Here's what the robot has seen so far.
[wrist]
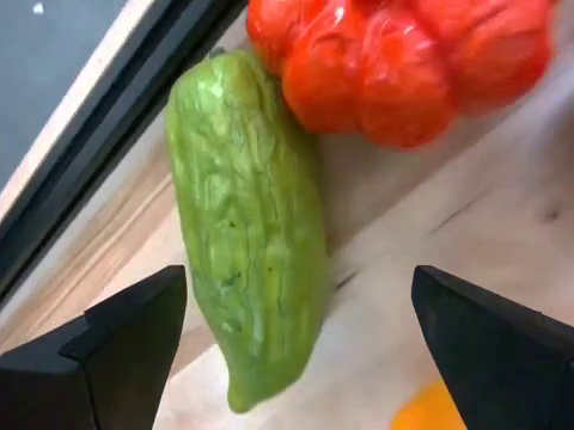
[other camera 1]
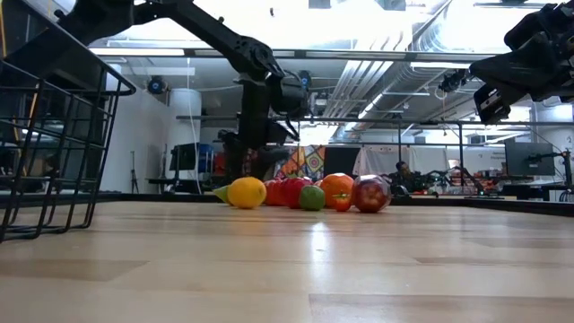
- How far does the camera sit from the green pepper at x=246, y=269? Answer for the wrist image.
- The camera is 11.5 cm from the green pepper at x=246, y=269.
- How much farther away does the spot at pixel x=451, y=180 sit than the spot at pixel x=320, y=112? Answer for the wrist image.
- Roughly 3.5 cm.
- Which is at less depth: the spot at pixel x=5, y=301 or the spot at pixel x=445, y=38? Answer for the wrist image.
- The nearer one is the spot at pixel x=445, y=38.
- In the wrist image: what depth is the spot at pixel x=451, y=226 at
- 13.9 cm.
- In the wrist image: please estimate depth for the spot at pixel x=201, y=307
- The spot at pixel x=201, y=307 sits about 13.0 cm away.
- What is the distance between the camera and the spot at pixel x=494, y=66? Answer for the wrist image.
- 8.5 cm.
